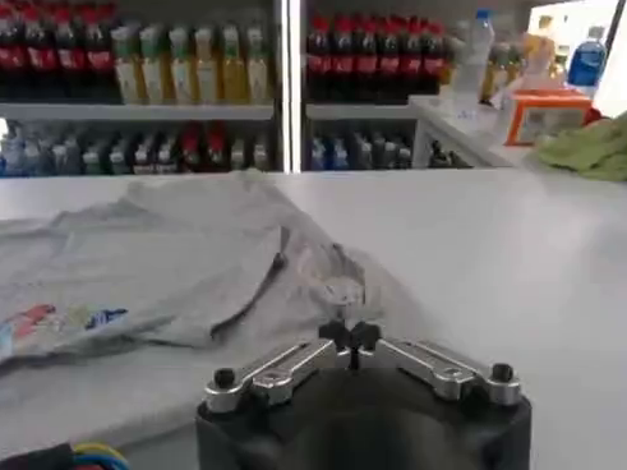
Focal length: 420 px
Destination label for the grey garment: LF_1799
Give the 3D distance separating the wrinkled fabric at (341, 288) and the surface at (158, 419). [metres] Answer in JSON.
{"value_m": 0.168}

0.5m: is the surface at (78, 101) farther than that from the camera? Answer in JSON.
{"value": true}

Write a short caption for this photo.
Robot gripper over a grey garment near drink shelves

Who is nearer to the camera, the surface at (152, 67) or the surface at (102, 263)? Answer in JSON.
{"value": "surface at (102, 263)"}

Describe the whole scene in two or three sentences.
A robot gripper with metal linkages reaches over a white table where a rumpled grey garment with a colourful print is spread out. Behind the table, shelves hold rows of bottled drinks, many with dark contents and red caps. On the right there are a clear bottle with a blue cap, an orange and white box and a piece of green cloth.

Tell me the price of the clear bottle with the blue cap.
Can't tell from the photo.

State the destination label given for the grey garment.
LF_1799

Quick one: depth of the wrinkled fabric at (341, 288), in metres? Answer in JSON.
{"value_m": 0.355}

